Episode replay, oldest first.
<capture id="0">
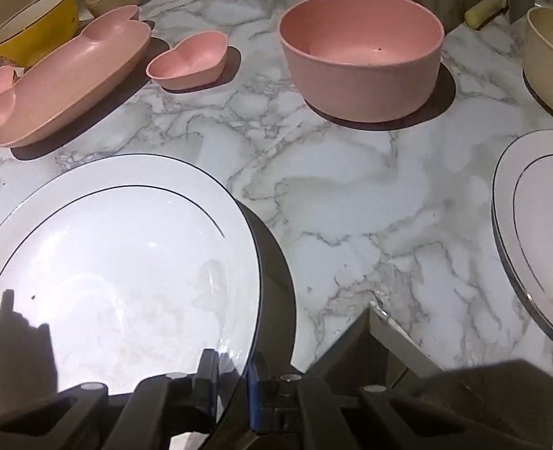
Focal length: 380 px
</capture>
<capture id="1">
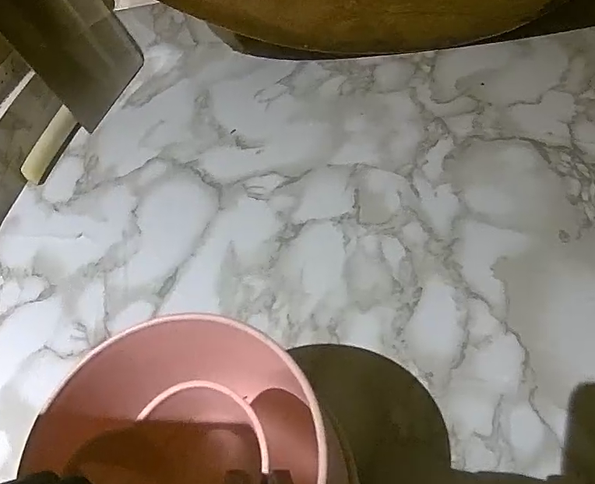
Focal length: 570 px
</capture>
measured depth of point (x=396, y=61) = 400 mm
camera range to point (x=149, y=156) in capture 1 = 403 mm
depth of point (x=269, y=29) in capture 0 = 357 mm
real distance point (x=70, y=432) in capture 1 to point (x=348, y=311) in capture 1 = 150 mm
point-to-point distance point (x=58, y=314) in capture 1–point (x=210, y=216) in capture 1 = 111 mm
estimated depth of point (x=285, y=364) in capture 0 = 181 mm
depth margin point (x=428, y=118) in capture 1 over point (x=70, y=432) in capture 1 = 174 mm
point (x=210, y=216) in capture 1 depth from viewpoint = 351 mm
